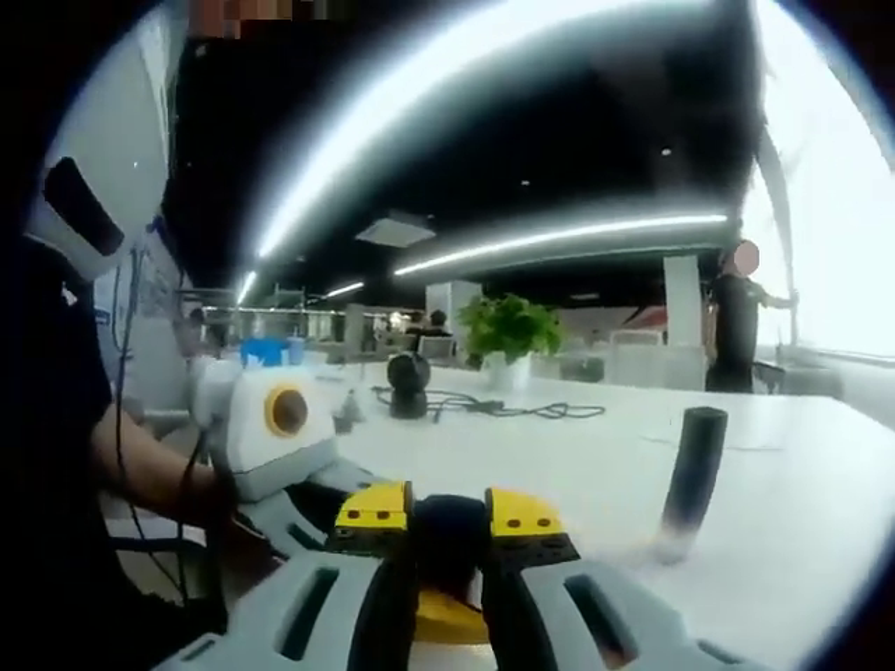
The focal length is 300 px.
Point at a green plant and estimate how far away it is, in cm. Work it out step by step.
Pixel: (508, 325)
Edge pixels: (468, 333), (559, 324)
Apparent span = √((559 - 468)² + (333 - 324)²) = 91 px
Physical span ≈ 29.1 cm
Depth = focal length × physical span / apparent span = 300 × 29.1 / 91 = 95.9 cm
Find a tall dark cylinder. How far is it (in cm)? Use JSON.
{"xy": [701, 448], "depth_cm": 13.9}
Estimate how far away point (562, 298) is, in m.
4.932
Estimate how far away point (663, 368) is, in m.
1.327
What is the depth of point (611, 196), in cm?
269.2
